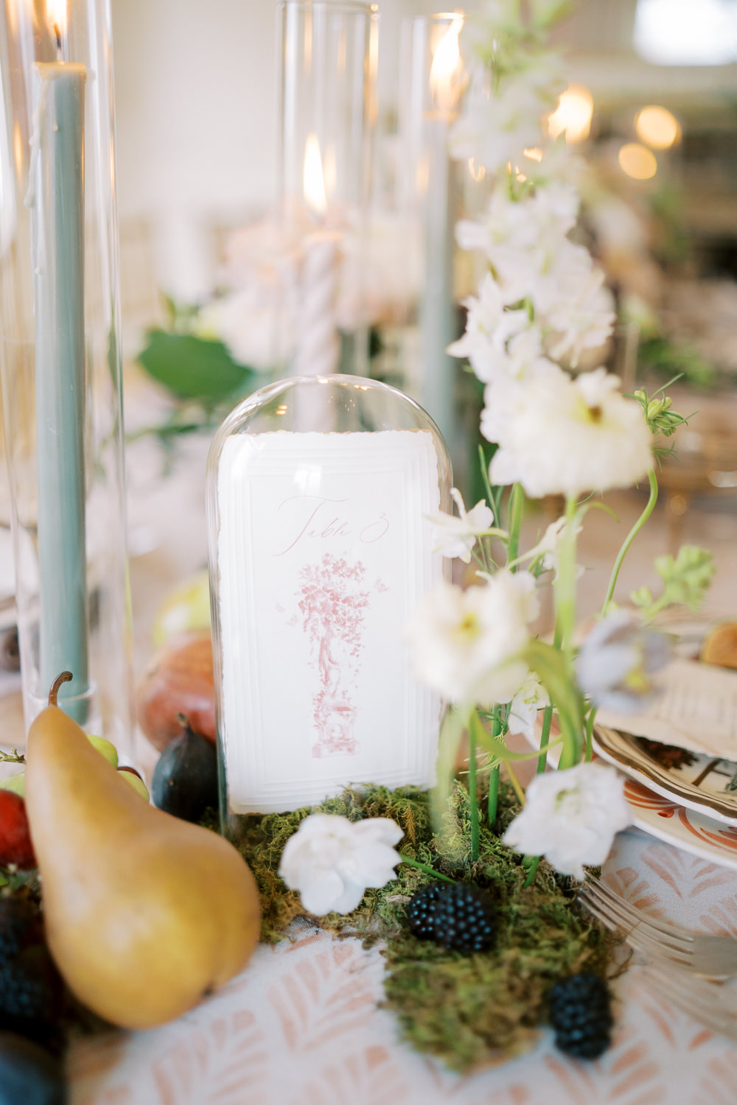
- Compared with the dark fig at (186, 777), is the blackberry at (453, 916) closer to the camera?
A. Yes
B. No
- A. Yes
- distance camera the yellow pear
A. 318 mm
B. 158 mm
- A. 318 mm
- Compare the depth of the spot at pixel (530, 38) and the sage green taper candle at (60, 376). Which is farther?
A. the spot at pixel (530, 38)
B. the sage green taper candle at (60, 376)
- B. the sage green taper candle at (60, 376)
